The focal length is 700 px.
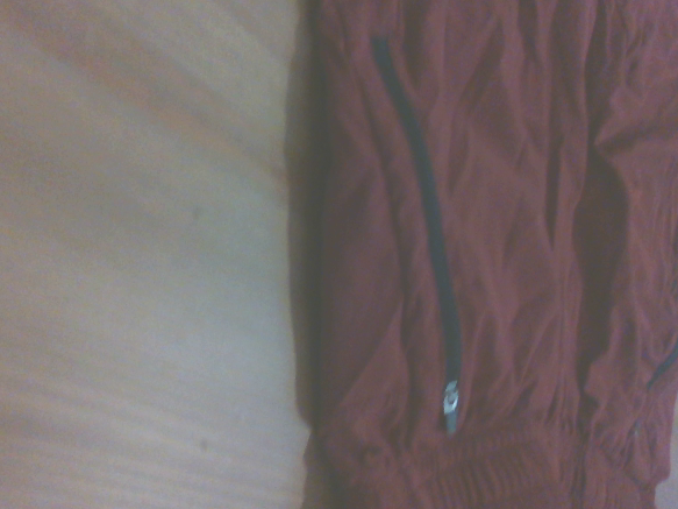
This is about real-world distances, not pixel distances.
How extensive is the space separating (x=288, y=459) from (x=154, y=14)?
156mm

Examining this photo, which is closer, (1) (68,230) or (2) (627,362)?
(1) (68,230)

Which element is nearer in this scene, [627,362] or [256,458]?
[256,458]

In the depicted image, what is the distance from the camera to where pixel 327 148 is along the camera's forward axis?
10.42 inches

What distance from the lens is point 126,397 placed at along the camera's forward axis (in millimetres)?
205

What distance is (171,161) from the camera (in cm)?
21.5

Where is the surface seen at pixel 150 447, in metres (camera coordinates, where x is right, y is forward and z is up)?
(-0.056, 0.211, -0.058)

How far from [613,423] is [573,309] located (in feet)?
0.259

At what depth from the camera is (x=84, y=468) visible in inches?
7.70

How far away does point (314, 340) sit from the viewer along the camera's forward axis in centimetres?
26.2

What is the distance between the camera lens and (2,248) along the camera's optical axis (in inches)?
7.05

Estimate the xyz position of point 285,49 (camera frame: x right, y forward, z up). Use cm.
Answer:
(-1.9, 25.0, 7.2)

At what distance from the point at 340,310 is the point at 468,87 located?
0.127 m

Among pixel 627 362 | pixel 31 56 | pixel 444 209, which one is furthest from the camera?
pixel 627 362

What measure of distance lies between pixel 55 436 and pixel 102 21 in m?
0.115

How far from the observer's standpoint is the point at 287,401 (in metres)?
0.253

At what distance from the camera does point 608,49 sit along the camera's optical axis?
16.13 inches
